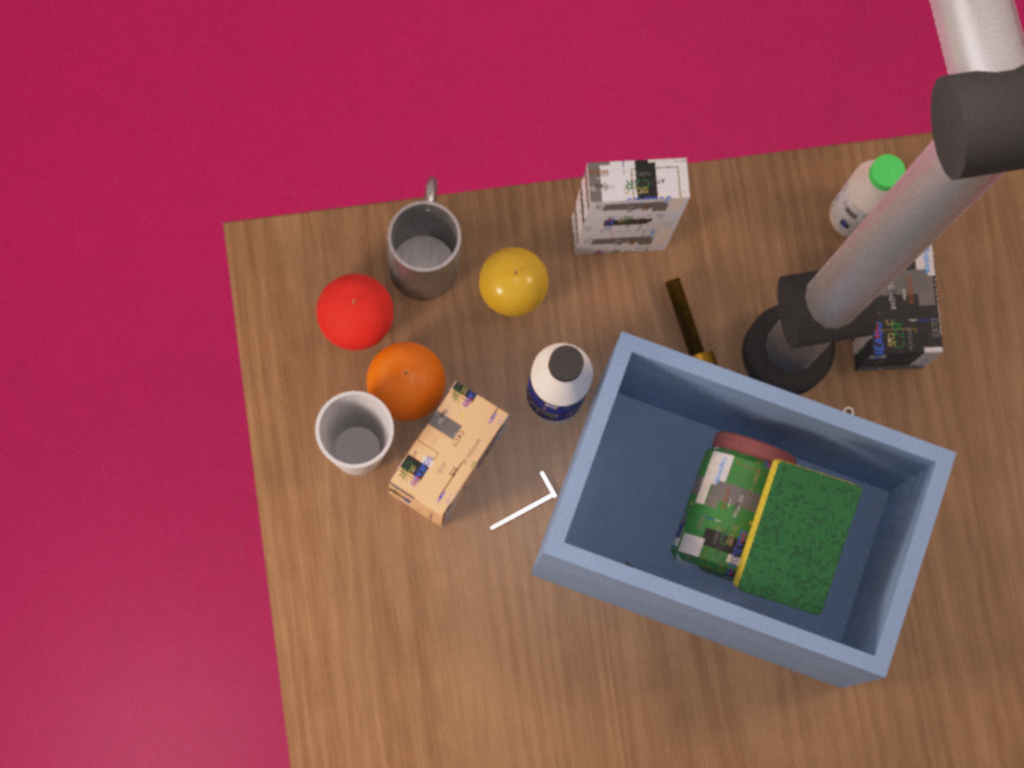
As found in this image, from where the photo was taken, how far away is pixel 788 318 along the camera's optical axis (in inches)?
65.67

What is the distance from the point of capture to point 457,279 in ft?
6.08

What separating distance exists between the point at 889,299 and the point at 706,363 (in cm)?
22.3

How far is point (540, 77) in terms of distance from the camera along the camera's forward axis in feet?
9.30

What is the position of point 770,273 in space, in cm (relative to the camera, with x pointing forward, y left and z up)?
(187.1, -24.4, 10.4)

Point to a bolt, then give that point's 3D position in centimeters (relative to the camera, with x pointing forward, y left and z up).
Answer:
[687,322], at (183.6, -16.3, 5.7)

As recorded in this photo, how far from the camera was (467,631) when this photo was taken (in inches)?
70.41

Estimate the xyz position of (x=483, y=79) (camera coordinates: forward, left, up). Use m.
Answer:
(2.830, 0.041, 0.435)

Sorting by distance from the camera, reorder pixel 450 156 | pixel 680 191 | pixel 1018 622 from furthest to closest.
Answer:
pixel 450 156 > pixel 1018 622 > pixel 680 191

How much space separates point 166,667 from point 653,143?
99.6 cm

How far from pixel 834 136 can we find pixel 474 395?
1.25 meters

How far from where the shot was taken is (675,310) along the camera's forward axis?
6.040 ft

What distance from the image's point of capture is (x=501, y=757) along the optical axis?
176.7cm

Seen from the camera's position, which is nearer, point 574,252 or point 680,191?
point 680,191

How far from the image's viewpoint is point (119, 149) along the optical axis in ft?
9.12

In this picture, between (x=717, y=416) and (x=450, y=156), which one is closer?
(x=717, y=416)

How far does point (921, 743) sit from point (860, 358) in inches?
13.94

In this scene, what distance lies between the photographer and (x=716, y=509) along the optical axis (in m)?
1.69
